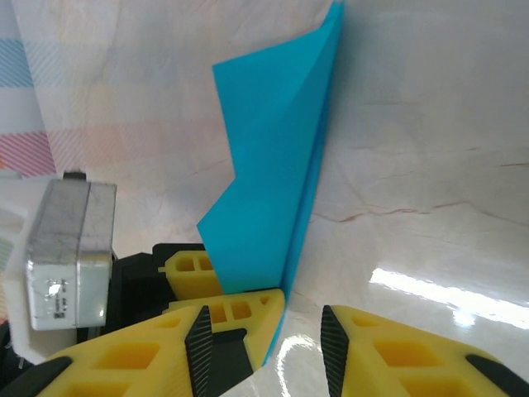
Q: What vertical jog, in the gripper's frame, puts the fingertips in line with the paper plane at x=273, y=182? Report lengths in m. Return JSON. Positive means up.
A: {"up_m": 0.015}
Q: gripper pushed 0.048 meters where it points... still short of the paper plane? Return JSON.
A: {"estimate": true}
